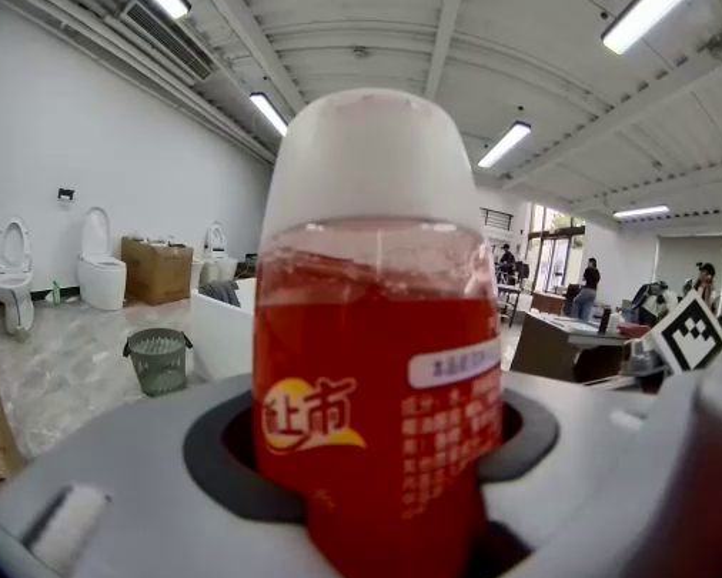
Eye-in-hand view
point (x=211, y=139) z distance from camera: 102 inches.
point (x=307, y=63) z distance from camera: 60 inches.
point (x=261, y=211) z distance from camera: 184 inches.
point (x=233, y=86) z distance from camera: 74 inches.
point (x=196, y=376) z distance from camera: 47 inches.
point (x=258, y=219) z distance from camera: 181 inches.
